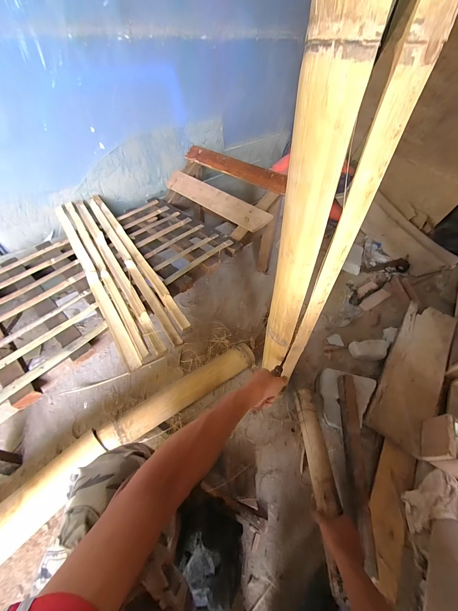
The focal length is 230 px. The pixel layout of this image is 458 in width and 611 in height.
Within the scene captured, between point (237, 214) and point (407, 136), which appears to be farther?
point (407, 136)

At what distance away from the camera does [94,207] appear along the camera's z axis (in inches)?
46.44

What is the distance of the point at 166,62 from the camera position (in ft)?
3.897

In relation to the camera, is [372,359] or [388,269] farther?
[388,269]

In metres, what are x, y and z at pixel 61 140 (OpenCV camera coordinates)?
(-0.796, -0.788, 1.112)

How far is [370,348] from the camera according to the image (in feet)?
3.144

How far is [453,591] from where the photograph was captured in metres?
0.564

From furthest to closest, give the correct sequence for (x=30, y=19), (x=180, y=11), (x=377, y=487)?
1. (x=180, y=11)
2. (x=30, y=19)
3. (x=377, y=487)

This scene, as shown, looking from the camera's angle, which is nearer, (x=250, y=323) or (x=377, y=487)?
(x=377, y=487)

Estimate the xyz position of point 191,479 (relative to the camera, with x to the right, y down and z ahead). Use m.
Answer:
(-0.053, 0.245, 0.329)

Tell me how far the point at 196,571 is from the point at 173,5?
2.101 metres

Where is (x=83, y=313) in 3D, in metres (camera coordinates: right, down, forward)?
(-0.476, 0.027, 0.762)

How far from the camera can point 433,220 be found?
1521mm

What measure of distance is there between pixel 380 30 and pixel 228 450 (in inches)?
36.41

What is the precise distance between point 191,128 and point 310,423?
1.689 metres

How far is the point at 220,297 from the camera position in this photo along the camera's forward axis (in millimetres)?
1253

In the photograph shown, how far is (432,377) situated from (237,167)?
3.954 ft

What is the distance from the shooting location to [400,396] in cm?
83.1

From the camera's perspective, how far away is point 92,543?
9.36 inches

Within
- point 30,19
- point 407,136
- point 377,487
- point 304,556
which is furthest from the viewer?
point 407,136

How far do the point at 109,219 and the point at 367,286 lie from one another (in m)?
1.354

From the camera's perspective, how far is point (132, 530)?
0.249 m

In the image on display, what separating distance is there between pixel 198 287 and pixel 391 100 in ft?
3.743
